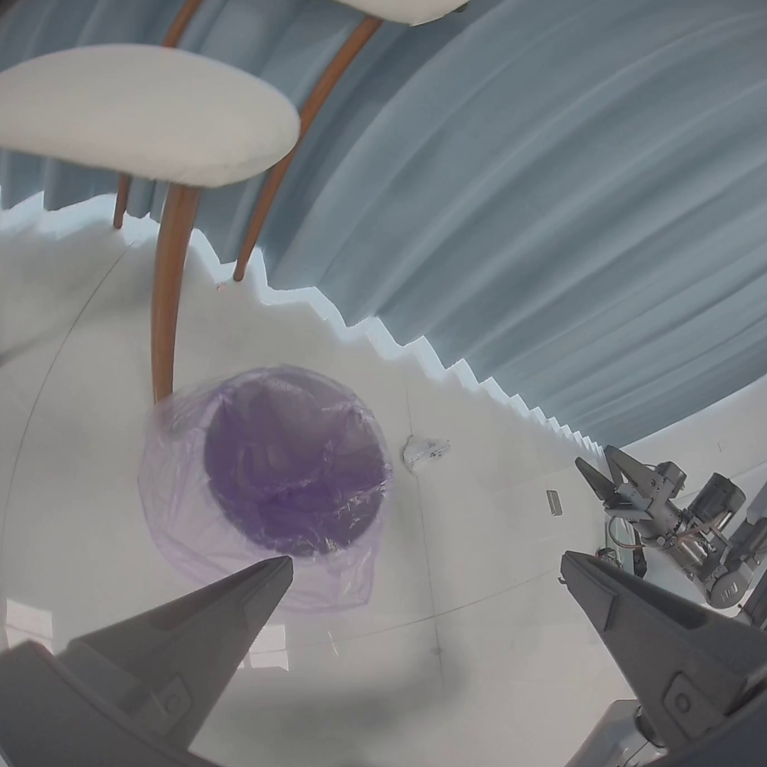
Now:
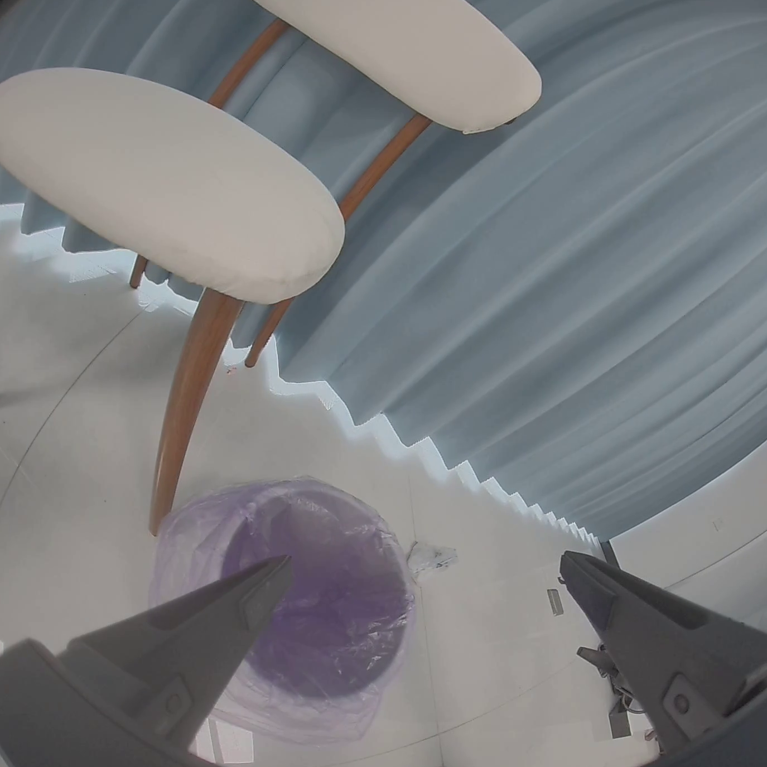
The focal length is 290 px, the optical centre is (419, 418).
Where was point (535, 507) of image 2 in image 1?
[537, 411]
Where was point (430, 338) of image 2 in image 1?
[411, 230]
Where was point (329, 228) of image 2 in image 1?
[274, 124]
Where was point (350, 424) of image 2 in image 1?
[342, 326]
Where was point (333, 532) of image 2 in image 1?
[312, 405]
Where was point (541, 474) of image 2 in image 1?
[541, 375]
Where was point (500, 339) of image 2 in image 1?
[486, 230]
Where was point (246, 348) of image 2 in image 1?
[232, 264]
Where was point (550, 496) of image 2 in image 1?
[551, 399]
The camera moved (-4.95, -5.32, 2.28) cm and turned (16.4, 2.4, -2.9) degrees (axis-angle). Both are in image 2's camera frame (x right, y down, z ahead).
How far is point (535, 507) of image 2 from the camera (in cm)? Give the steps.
Same point in image 1: (537, 411)
Lens distortion: too large to triangulate
Estimated depth: about 143.2 cm
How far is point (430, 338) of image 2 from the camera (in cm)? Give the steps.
Same point in image 1: (411, 230)
Lens distortion: too large to triangulate
Estimated depth: about 60.7 cm
